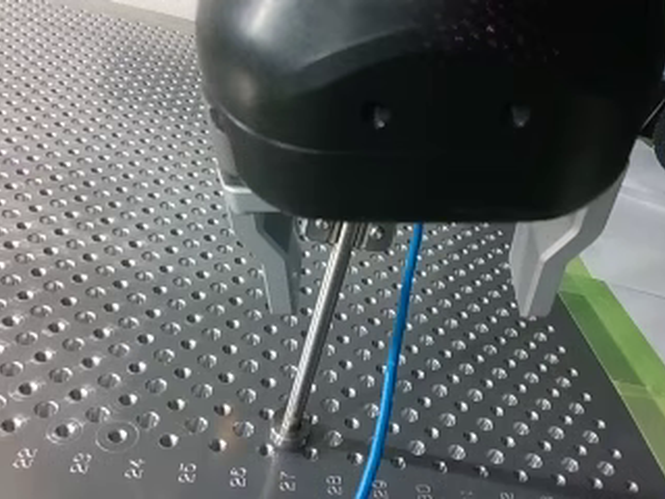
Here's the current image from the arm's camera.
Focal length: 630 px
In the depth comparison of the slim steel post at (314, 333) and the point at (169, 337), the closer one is the slim steel post at (314, 333).
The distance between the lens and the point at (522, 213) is 9.5 cm.
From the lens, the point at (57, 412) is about 26.3 cm away.
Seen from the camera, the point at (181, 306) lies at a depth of 33.6 cm.
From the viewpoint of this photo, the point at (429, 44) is 7.9 cm away.
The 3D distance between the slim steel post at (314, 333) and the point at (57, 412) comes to 11.2 cm.
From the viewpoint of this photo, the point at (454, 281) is 42.3 cm away.
